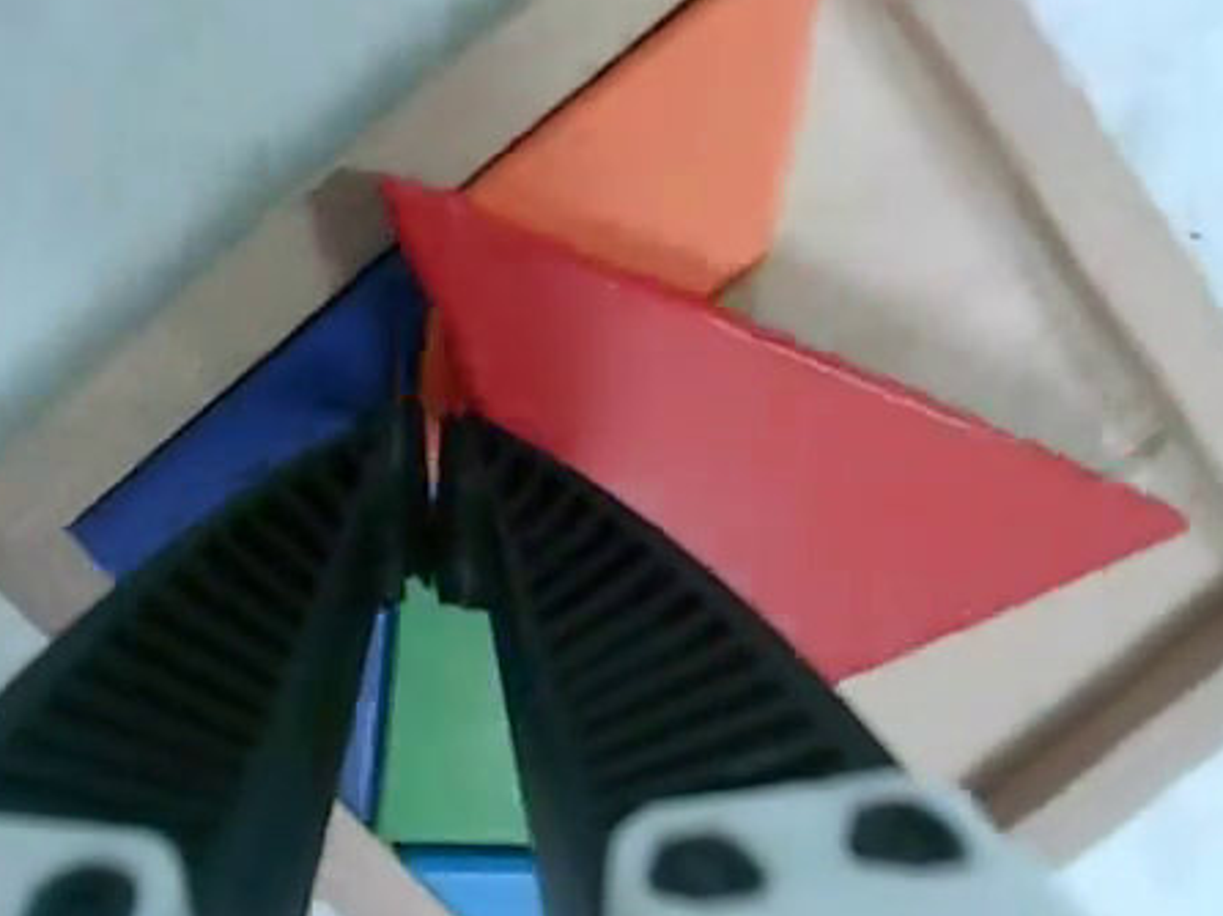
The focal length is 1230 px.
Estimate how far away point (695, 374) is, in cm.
14.6
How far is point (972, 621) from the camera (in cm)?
15.8
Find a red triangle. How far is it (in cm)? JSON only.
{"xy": [876, 519], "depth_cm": 15.3}
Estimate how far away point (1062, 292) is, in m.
0.156
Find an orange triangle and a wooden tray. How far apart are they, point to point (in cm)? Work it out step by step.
Orange triangle: pixel (656, 171), depth ≈ 14.4 cm
Wooden tray: pixel (972, 245), depth ≈ 15.3 cm
Offset across the image ≈ 4.1 cm
Depth offset = 15.3 - 14.4 = 0.9 cm
Straight-line distance = √(offset across the image² + depth offset²) = √(4.1² + 0.9²) = 4.2 cm
